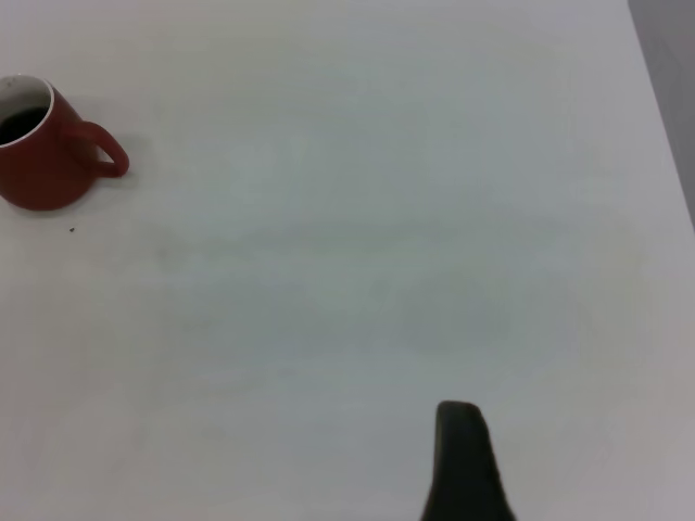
**Question:** Who is nearer to the camera, the surface at (x=655, y=496) or the cup? Don't guess: give 'can't see it' if it isn't shown.
**Answer:** the surface at (x=655, y=496)

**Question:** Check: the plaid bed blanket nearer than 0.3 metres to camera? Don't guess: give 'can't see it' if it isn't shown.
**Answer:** can't see it

**Question:** I need the actual distance from the surface at (x=182, y=315) to the surface at (x=428, y=100), not the on-screen one.
**Answer:** roughly 0.299 metres

**Question:** I need to know if the surface at (x=161, y=176) is closer than 1 metre to the camera.
**Answer:** yes

